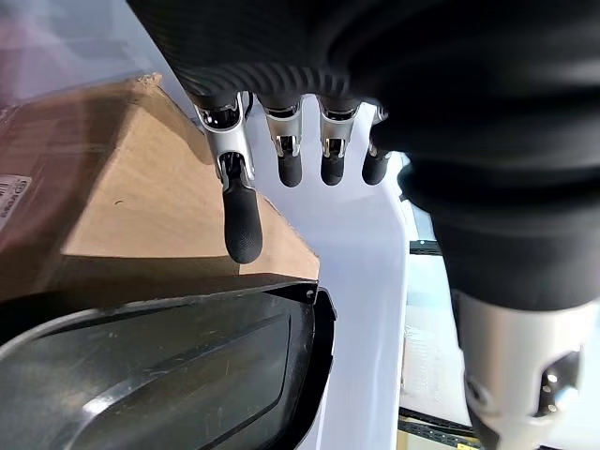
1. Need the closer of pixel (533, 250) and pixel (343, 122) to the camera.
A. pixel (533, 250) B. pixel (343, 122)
A
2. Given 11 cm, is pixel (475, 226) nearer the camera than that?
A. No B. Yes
B
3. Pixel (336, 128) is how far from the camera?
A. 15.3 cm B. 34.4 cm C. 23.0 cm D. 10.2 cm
A
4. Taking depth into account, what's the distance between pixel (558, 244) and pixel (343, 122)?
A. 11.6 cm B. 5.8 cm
A
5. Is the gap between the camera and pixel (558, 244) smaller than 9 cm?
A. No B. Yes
B
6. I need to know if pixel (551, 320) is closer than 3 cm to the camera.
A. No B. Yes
A
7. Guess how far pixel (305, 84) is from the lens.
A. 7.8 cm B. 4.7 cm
A
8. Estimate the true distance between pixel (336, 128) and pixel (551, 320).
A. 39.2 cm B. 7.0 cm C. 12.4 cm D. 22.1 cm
C
